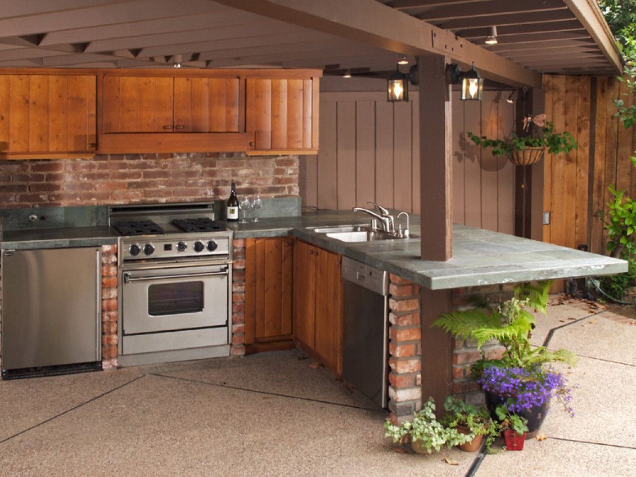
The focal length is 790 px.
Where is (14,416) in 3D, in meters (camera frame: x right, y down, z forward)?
(-1.76, 1.03, 4.56)

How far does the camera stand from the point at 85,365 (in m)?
5.44

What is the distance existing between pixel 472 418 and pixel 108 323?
265 centimetres

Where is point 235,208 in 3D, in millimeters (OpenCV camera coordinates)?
(-647, -235, 6191)

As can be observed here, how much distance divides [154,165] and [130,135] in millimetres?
441

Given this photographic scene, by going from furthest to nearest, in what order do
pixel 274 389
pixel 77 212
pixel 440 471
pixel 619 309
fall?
pixel 619 309, pixel 77 212, pixel 274 389, pixel 440 471

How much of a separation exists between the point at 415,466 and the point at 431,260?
109 centimetres

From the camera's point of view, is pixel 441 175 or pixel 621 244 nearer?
pixel 441 175

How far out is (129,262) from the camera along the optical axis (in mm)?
5403

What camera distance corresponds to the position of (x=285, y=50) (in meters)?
5.02

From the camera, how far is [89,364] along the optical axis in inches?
215

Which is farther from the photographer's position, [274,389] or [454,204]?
[454,204]

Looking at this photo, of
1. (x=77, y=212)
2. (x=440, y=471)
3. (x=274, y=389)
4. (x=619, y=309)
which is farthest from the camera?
(x=619, y=309)

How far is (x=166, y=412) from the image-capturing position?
4.63 m

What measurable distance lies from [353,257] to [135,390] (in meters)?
1.66

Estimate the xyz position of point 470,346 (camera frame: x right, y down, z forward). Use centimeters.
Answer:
(84, 59, 436)

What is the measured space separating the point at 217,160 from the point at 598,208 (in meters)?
3.82

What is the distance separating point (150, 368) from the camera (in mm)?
5529

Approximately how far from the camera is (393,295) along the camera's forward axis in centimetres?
430

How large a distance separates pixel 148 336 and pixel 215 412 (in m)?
1.13

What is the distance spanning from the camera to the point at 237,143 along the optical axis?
6.04 metres

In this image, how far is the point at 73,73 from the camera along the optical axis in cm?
564

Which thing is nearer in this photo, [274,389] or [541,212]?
[274,389]
